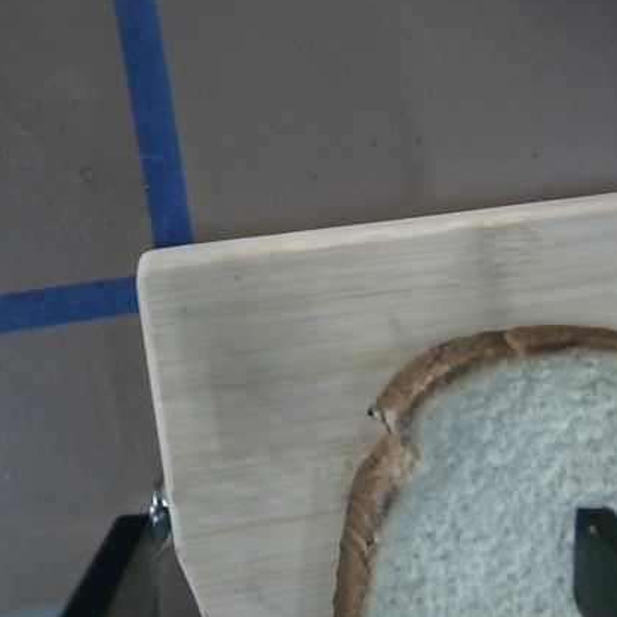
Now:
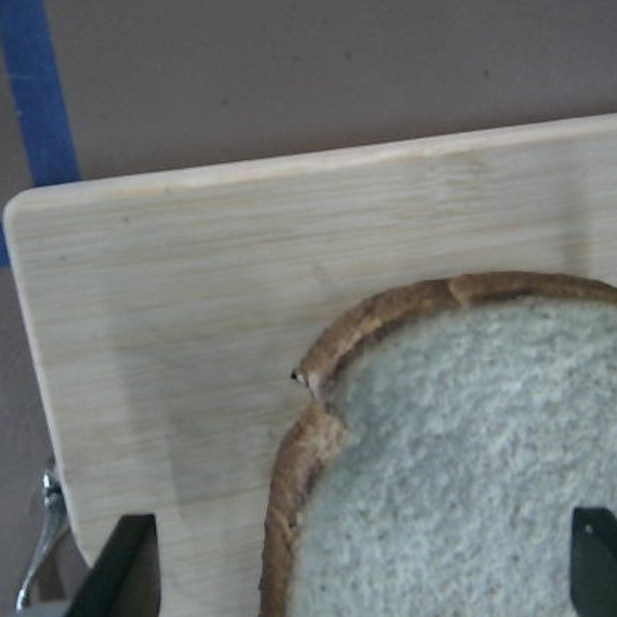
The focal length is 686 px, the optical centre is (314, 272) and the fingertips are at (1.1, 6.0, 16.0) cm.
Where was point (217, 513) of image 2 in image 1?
[300, 533]
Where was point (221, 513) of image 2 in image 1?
[303, 533]
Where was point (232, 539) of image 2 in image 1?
[311, 557]
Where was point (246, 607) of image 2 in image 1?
out of view
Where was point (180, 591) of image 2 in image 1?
[264, 603]
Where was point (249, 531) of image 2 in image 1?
[327, 550]
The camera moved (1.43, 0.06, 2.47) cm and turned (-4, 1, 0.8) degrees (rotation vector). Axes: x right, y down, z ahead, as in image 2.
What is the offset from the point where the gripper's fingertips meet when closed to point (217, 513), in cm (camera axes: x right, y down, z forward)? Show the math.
In image 1: (300, 533)
Lens distortion: small
Without the rotation = (300, 533) rotated by (4, -1, -0.8) degrees = (292, 480)
Parallax in x = 292 - 217 = 75 px
Pixels from centre = 292 - 314 = -22 px
Depth = (focal length * move right - pixels from centre * move ahead) / parallax = (686 * 1.43 - (-22) * 2.47) / 75 = (980.98 - (-54.34)) / 75 = 1035.32 / 75 = 13.8 cm
Right of the camera = (x - centre x) * depth / focal length = (217 - 314) * 13.8 / 686 = -2.0 cm
Down from the camera = (y - centre y) * depth / focal length = (513 - 272) * 13.8 / 686 = 4.8 cm
From the fingertips = (right, down, depth) - fingertips = (-2.0, 4.8, 13.8) - (1.1, 6.0, 16.0) = (-3.1, -1.2, -2.2) cm
Is that point where the fingertips would close? maybe
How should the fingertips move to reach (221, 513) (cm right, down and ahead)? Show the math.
In image 1: (303, 533)
Lens distortion: small
Without the rotation = (303, 533) rotated by (4, -1, -0.8) degrees = (295, 480)
Parallax in x = 295 - 221 = 74 px
Pixels from centre = 295 - 314 = -19 px
Depth = (focal length * move right - pixels from centre * move ahead) / parallax = (686 * 1.43 - (-19) * 2.47) / 74 = (980.98 - (-46.93)) / 74 = 1027.91 / 74 = 13.9 cm
Right of the camera = (x - centre x) * depth / focal length = (221 - 314) * 13.9 / 686 = -1.9 cm
Down from the camera = (y - centre y) * depth / focal length = (513 - 272) * 13.9 / 686 = 4.9 cm
From the fingertips = (right, down, depth) - fingertips = (-1.9, 4.9, 13.9) - (1.1, 6.0, 16.0) = (-3.0, -1.1, -2.1) cm
Is that point where the fingertips would close? maybe
